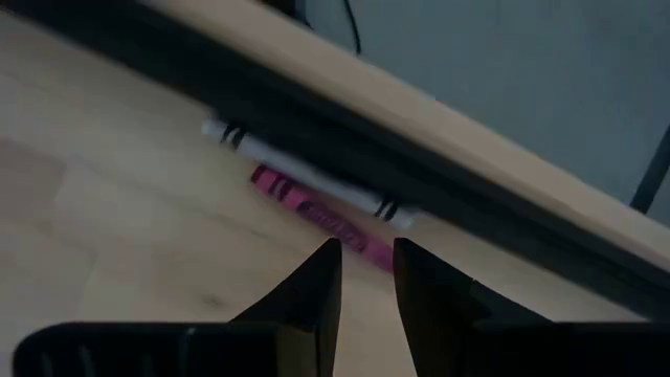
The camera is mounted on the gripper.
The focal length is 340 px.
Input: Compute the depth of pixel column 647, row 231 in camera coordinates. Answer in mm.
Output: Depth: 152 millimeters.
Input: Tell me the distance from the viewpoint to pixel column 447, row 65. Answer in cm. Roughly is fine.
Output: Around 84 centimeters.
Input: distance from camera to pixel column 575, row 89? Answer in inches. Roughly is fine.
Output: Close to 34 inches.
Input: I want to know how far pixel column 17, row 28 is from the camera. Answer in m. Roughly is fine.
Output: Depth: 0.11 meters.
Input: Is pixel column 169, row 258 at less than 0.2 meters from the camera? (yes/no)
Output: yes
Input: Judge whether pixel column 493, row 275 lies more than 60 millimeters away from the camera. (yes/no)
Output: yes
